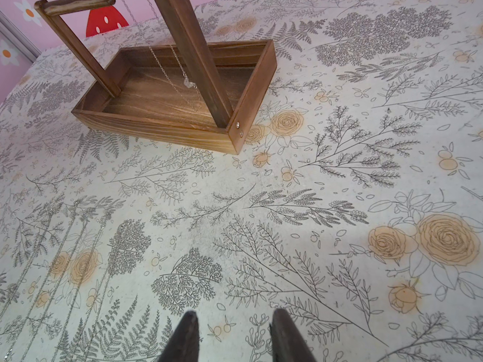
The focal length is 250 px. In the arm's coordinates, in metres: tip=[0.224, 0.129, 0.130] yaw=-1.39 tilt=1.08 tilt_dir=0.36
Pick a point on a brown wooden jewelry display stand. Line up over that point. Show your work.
Brown wooden jewelry display stand: at (132, 102)
Spot straight below the gripper: (282, 344)
Gap right in the image ≈ -0.225 m
Gap up in the image ≈ 0.336 m
Image right, in the arm's axes = (cos(yaw), sin(yaw)) = (cos(-1.39), sin(-1.39)) = (0.180, -0.984)
Image up, in the arm's axes = (-sin(yaw), cos(yaw)) = (0.984, 0.180)
Move = gap right · image right + gap up · image up = -0.225 · (0.180, -0.984) + 0.336 · (0.984, 0.180) = (0.290, 0.282) m
New position = tip + move = (0.224, 0.129) + (0.290, 0.282) = (0.514, 0.411) m
Length of the move = √(0.290² + 0.282²) = 0.405 m
Lined up already (within 0.02 m)? 0.405 ≥ 0.02, so no
